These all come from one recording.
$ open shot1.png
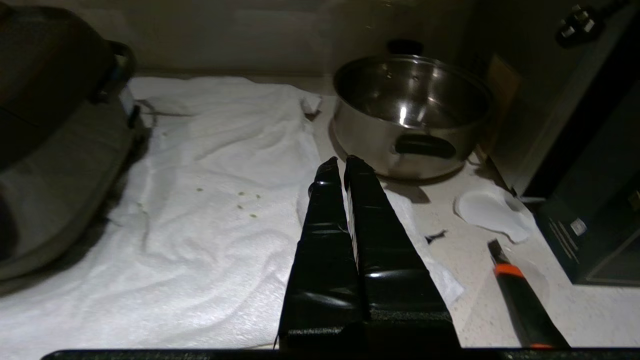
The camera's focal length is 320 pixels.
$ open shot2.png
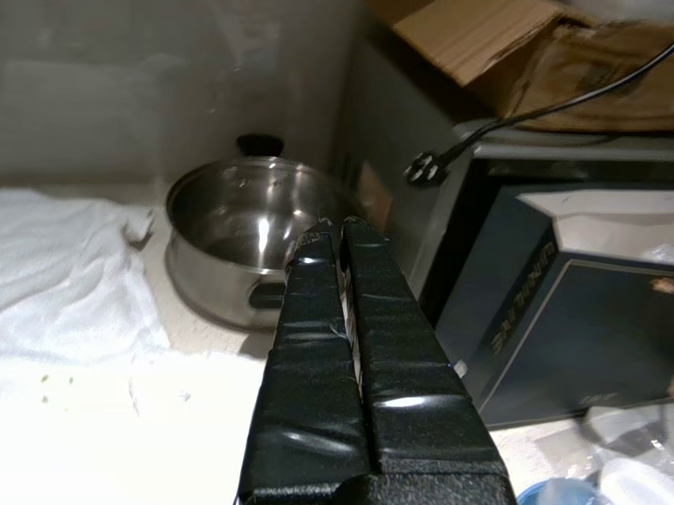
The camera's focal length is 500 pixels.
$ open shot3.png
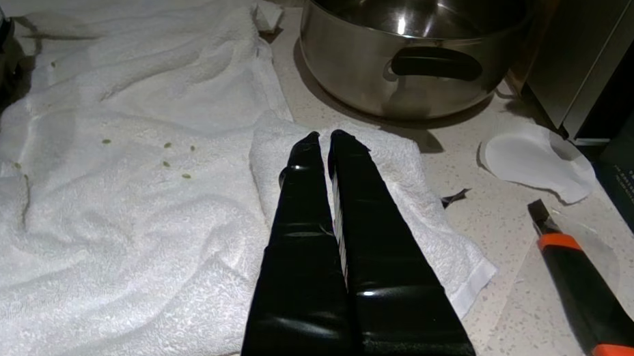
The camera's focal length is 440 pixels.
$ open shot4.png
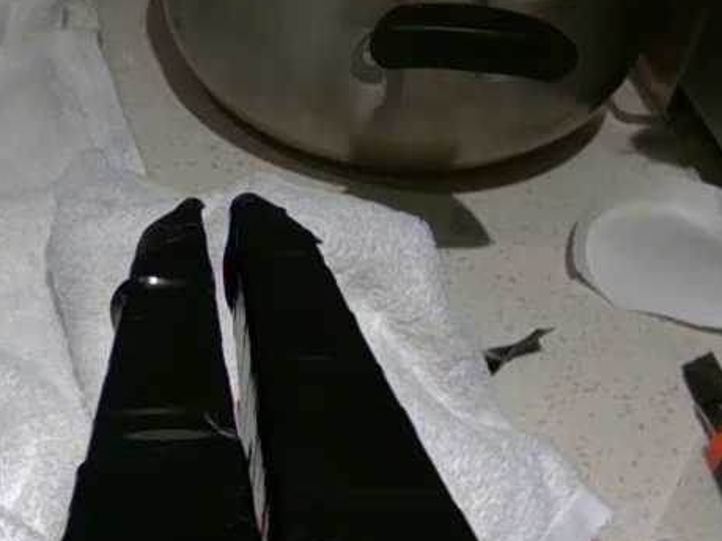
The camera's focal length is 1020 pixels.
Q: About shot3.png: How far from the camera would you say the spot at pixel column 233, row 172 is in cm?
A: 40 centimeters
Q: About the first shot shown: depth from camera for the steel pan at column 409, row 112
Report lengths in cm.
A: 60 centimeters
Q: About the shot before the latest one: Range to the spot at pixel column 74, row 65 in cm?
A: 49 centimeters
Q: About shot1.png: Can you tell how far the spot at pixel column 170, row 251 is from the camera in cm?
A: 39 centimeters
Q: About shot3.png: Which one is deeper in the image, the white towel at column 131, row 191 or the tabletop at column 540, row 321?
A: the white towel
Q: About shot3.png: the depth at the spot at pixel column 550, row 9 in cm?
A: 46 centimeters
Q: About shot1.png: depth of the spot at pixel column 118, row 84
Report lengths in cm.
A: 42 centimeters
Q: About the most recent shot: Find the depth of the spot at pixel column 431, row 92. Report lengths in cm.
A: 44 centimeters
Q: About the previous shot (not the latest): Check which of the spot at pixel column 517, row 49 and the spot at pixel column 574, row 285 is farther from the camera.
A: the spot at pixel column 517, row 49
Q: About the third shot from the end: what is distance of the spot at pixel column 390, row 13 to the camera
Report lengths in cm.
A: 59 centimeters
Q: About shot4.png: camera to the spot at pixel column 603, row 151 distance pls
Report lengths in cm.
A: 53 centimeters
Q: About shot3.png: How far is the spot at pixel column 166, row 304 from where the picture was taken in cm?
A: 31 centimeters
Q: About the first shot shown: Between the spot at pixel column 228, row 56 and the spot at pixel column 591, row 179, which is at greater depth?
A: the spot at pixel column 228, row 56
